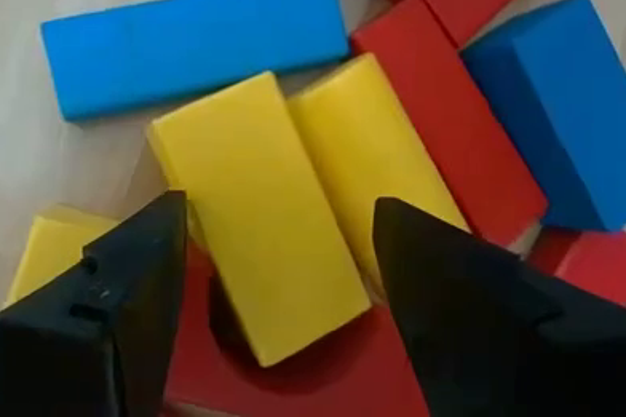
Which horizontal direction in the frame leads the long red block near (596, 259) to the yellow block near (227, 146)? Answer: left
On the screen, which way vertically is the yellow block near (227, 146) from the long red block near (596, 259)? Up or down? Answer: up
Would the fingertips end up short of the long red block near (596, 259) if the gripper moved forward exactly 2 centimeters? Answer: Yep
